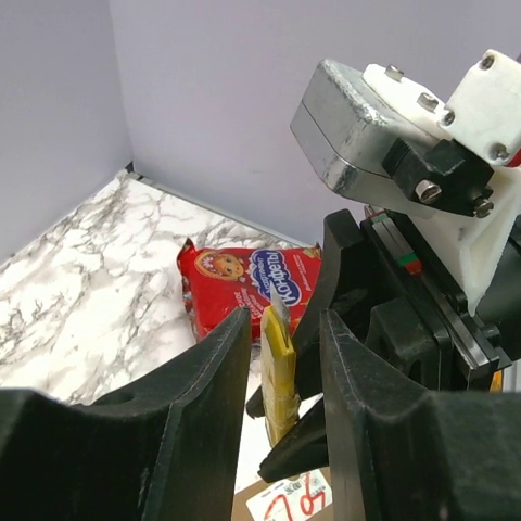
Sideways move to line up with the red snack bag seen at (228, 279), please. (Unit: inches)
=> Left: 3.8 inches
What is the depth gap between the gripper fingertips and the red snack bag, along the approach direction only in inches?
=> 11.1 inches
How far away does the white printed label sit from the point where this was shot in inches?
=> 15.5 inches
